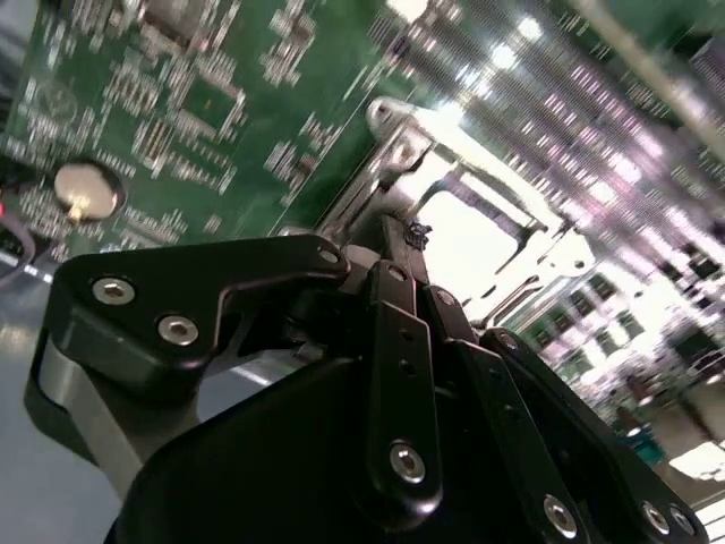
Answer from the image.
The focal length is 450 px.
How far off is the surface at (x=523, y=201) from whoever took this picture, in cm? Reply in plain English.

In camera coordinates, the surface at (x=523, y=201) has a depth of 15.4 cm.

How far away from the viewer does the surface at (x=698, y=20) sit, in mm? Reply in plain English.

Measured from the camera, the surface at (x=698, y=20) is 125 mm away.

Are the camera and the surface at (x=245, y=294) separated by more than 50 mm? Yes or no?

Yes.

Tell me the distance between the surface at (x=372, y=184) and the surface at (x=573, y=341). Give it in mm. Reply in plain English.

The direct distance between the surface at (x=372, y=184) and the surface at (x=573, y=341) works out to 108 mm.

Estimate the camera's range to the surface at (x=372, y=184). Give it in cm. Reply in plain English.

The distance from the camera to the surface at (x=372, y=184) is 14.7 cm.

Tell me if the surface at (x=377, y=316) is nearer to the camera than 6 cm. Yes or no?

No.

